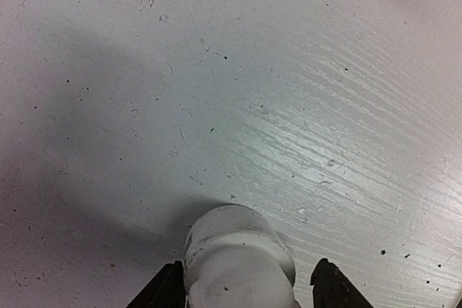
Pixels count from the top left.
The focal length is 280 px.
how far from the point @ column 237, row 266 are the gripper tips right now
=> approx. 2.7 cm
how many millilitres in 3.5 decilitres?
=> 3.5 decilitres is 350 millilitres.
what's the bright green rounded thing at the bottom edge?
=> The rounded thing at the bottom edge is white, not green.
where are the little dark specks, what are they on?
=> They're scattered on the pale, wood-grain-textured surface.
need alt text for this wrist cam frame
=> A smooth white rounded object between dark gripper tips, above a pale speckled surface with a faint wood-grain texture.
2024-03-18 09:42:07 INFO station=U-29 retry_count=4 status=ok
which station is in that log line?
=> The station is U-29.
